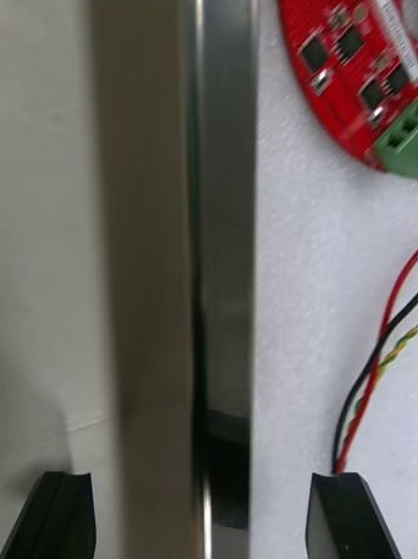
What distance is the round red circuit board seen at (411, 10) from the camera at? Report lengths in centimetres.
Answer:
~11.7 cm.
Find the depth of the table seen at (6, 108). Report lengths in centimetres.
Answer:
~8.1 cm.
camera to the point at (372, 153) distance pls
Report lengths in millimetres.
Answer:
~123 mm.
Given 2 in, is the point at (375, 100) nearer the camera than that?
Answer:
No.
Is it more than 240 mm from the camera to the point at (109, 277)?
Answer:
No.
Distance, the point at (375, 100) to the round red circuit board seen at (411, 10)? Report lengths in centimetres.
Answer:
~2.5 cm.
